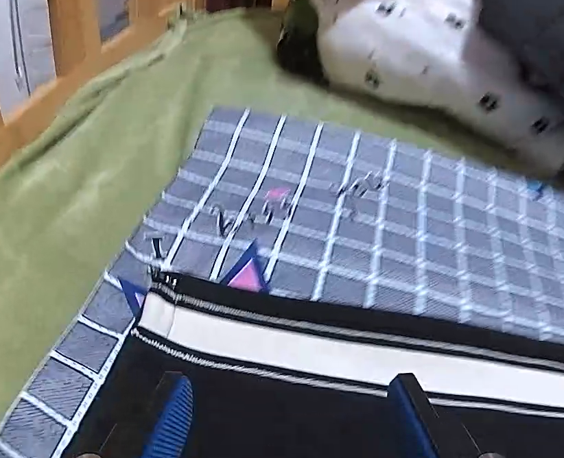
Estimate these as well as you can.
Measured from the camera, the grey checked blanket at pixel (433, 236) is three hundred ninety-eight millimetres away.
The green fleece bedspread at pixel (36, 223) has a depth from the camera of three hundred fifty-eight millimetres.
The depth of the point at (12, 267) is three hundred sixteen millimetres.
